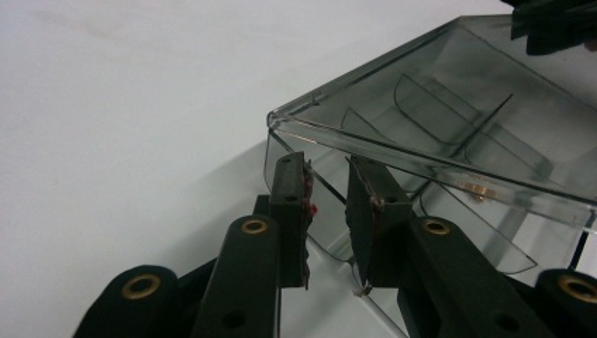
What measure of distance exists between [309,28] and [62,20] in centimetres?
18.3

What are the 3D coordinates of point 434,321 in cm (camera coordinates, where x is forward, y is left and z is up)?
(6.1, -2.7, -3.1)

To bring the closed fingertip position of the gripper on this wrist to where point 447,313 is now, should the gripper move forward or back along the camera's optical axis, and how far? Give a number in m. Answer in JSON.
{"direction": "back", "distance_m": 0.061}

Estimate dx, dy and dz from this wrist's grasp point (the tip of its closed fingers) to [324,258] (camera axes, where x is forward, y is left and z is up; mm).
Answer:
(34, -3, -35)

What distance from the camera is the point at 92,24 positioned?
0.713 feet

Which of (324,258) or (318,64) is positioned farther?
(318,64)

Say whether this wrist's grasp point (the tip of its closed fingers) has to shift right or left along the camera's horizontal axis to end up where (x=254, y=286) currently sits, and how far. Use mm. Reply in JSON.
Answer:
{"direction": "left", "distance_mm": 17}

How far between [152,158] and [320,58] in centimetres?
14.8

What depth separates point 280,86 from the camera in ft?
0.703

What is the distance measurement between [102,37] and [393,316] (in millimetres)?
250

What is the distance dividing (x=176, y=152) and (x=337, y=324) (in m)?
0.119

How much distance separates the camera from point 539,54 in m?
0.198

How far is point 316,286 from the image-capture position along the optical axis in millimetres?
139

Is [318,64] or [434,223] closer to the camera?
[434,223]

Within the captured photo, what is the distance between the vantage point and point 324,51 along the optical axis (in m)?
0.249

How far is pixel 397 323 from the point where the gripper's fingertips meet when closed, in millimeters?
73

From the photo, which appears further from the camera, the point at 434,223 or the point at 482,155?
the point at 482,155

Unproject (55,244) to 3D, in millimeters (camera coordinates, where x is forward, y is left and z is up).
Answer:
(130, 104, -32)

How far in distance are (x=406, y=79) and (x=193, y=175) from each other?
0.154m

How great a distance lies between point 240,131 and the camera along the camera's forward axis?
184 mm

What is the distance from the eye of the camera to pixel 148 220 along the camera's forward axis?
0.143 metres

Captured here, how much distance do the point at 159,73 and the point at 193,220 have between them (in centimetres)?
11.0

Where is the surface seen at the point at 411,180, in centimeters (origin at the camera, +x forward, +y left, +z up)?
(18.1, -6.7, -0.7)

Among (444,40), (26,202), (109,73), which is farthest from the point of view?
(444,40)

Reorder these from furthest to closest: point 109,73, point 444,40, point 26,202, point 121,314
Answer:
point 444,40, point 109,73, point 26,202, point 121,314

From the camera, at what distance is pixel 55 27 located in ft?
0.684

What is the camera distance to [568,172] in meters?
0.204
